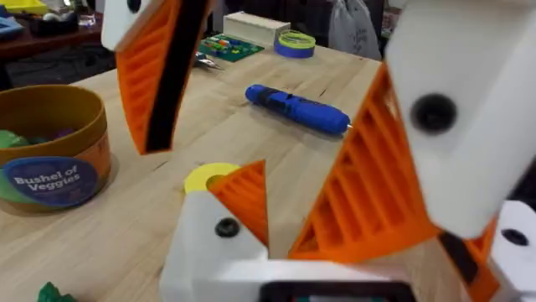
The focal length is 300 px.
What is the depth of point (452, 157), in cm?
9.3
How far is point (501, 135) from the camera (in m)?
0.08
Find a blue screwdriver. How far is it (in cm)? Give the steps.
Location: (315, 114)
Edges: (293, 120), (300, 97)
Apparent size = sqrt((300 - 293)**2 + (120 - 97)**2) = 24 px
Real size ~ 4.2 cm
Depth = focal length * real size / apparent size = 300 * 4.2 / 24 = 52.5 cm
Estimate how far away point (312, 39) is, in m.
0.91
